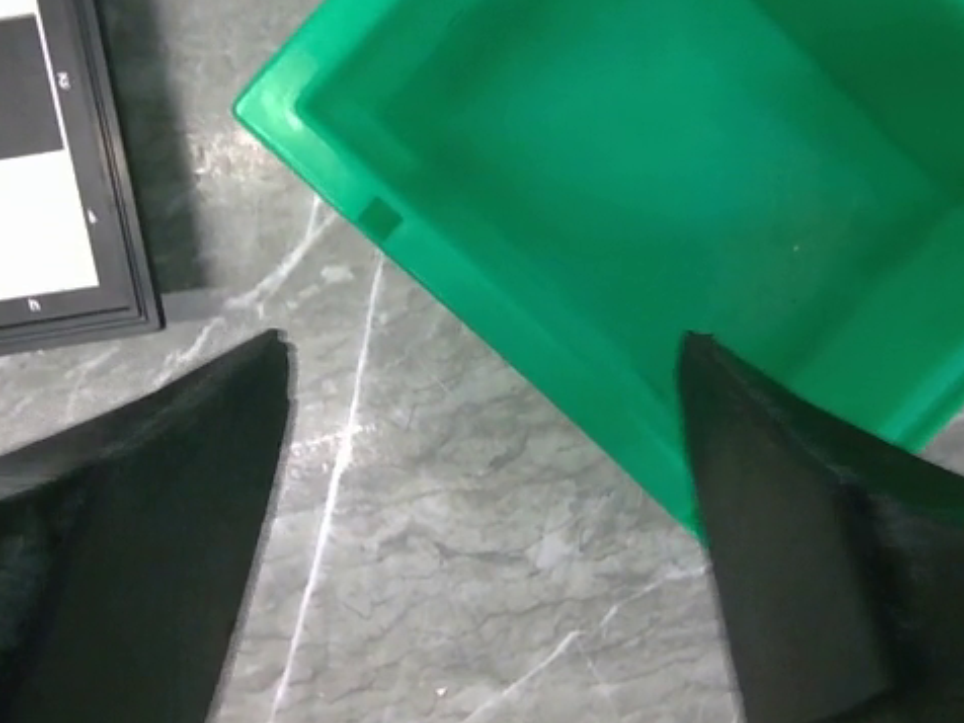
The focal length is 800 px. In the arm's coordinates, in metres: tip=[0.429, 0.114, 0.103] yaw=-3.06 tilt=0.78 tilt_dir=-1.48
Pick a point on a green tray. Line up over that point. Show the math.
Green tray: pixel (679, 67)
Spot straight below the gripper: (485, 342)
Offset right in the picture: about 0.051 m
Offset up in the picture: about 0.062 m
Picture right, in the arm's axes = (cos(yaw), sin(yaw)) = (cos(-3.06), sin(-3.06)) = (-0.997, -0.082)
Picture up, in the arm's axes = (-sin(yaw), cos(yaw)) = (0.082, -0.997)
Move = offset right * picture right + offset up * picture up = 0.051 * (-0.997, -0.082) + 0.062 * (0.082, -0.997) = (-0.046, -0.066) m
New position = tip + move = (0.429, 0.114) + (-0.046, -0.066) = (0.383, 0.048) m
Length of the move = sqrt((-0.046)^2 + (-0.066)^2) = 0.080 m
Lined up before moving (within 0.02 m)? 0.080 >= 0.02, so no
